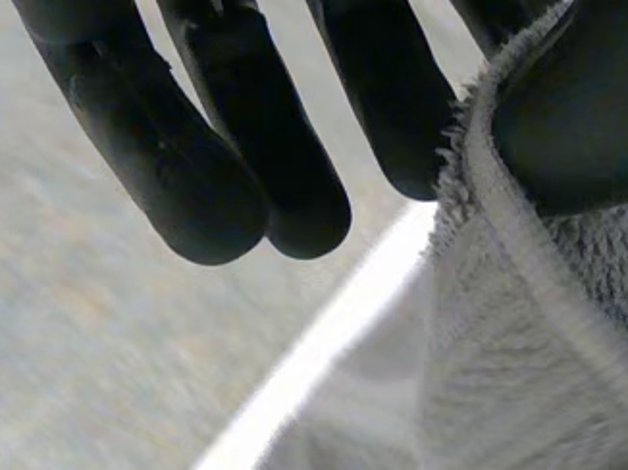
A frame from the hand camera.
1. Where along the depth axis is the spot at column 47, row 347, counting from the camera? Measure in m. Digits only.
0.588
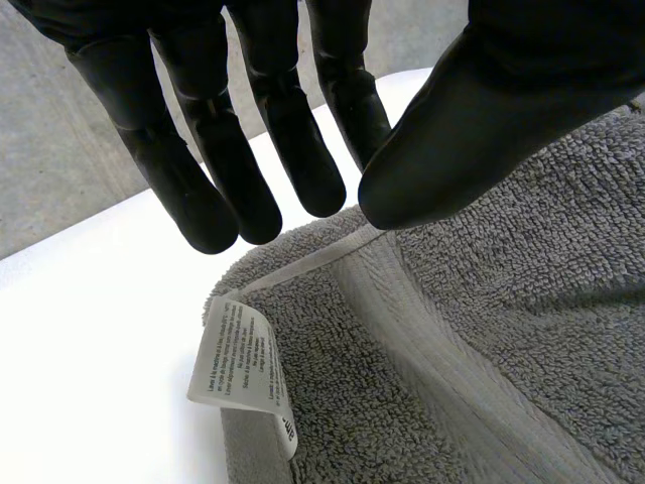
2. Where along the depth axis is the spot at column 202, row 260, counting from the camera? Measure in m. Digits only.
0.423
